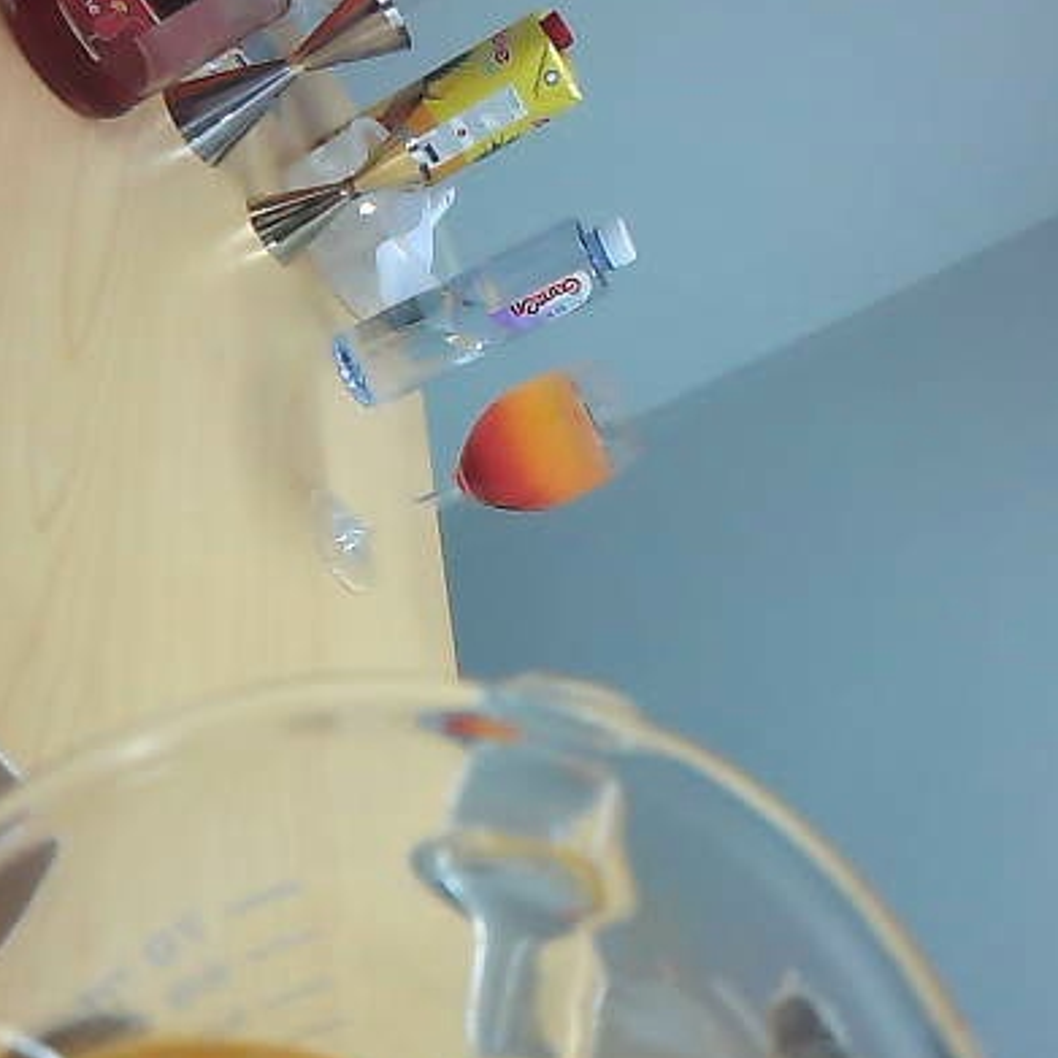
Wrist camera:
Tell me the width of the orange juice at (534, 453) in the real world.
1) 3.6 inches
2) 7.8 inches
1
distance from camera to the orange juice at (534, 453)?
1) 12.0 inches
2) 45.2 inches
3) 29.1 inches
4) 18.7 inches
3
